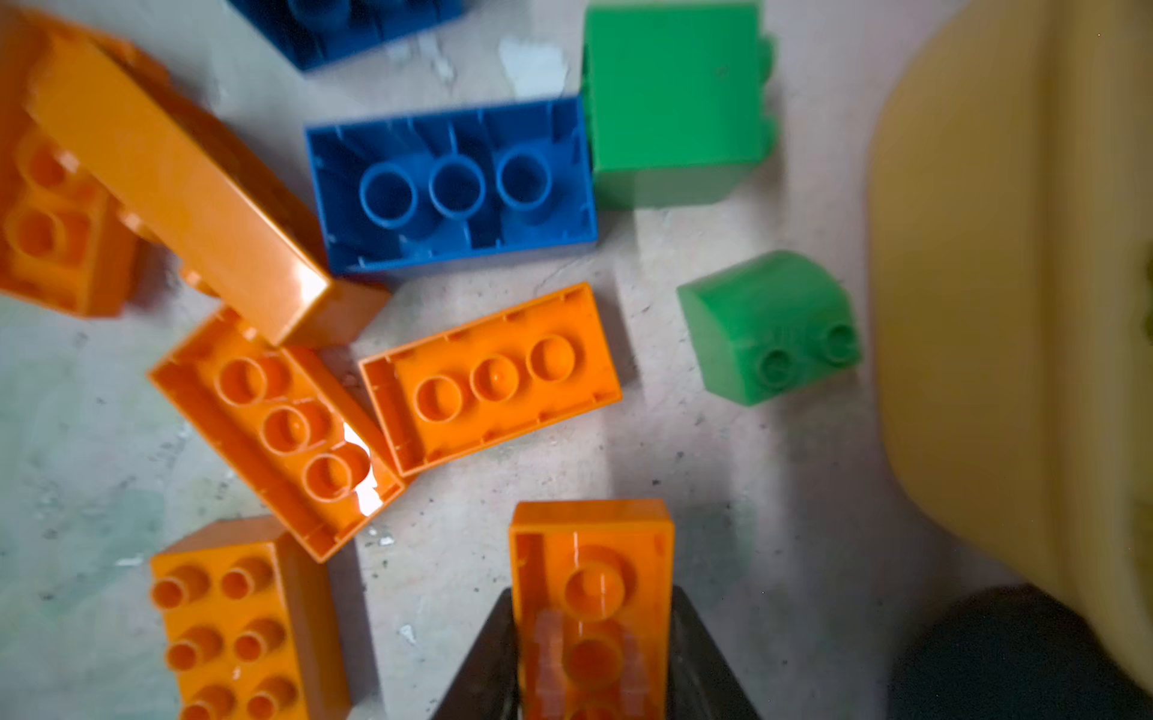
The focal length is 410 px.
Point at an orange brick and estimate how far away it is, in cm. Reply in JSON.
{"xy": [578, 611], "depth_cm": 7.5}
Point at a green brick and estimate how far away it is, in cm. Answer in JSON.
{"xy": [770, 311], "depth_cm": 9.8}
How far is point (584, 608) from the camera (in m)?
0.076
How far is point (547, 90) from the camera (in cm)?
11.6
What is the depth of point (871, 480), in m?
0.133
